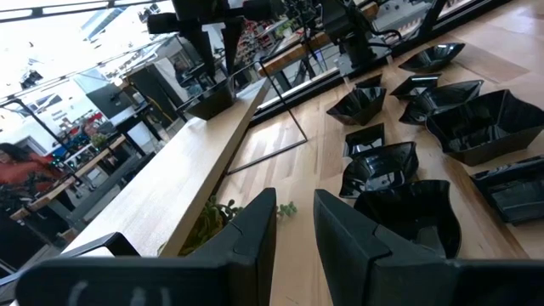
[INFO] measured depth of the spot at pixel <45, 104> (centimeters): 381.9
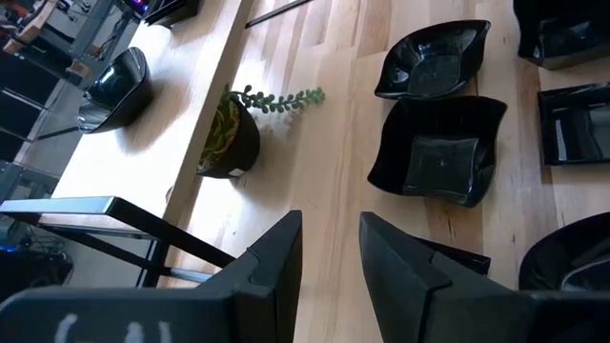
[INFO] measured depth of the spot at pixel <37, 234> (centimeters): 245.2
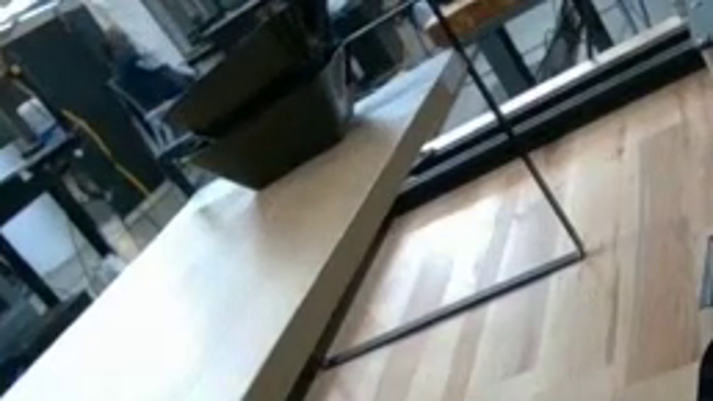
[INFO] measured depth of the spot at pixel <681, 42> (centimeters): 78.4
